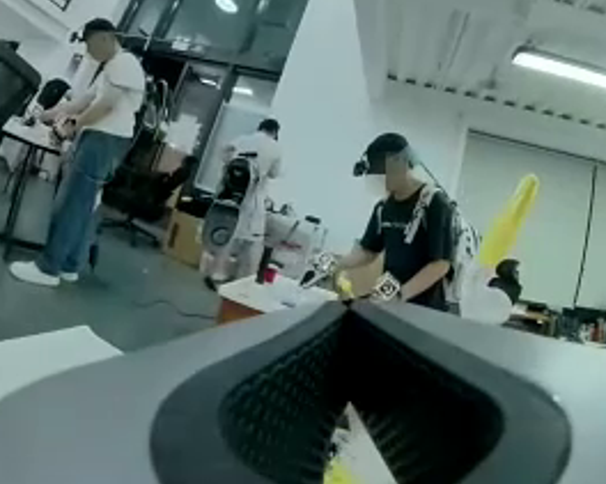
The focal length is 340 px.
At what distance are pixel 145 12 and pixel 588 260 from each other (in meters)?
7.585

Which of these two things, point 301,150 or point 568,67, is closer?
point 568,67

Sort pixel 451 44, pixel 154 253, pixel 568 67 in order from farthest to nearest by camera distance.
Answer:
pixel 154 253
pixel 451 44
pixel 568 67

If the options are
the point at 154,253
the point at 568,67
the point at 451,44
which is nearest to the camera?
the point at 568,67

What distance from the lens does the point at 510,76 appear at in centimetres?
279.4

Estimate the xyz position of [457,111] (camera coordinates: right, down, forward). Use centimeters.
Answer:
(181.0, -145.6, 357.6)

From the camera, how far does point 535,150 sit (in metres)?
3.546

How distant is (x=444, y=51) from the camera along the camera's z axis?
2720mm

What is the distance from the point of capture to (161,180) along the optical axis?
3574mm

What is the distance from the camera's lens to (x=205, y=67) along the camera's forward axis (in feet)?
15.047

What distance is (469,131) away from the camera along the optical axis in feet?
11.973

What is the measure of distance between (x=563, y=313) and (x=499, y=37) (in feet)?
10.973

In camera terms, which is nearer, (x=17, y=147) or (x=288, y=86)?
(x=17, y=147)

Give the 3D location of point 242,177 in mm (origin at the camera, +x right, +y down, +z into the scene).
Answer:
(-535, -544, 2986)

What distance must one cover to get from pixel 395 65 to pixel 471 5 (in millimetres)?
1611

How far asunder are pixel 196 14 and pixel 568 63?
5.159 meters

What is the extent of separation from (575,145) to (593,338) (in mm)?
2434

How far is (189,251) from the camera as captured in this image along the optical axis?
11.332 feet

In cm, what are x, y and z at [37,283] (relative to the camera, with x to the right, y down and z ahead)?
(-148.0, 30.9, 179.3)

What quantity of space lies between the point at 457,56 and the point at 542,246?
8.172 feet

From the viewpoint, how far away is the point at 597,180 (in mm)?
3465

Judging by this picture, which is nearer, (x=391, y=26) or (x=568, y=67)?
(x=568, y=67)

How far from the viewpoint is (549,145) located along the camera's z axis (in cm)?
340.4
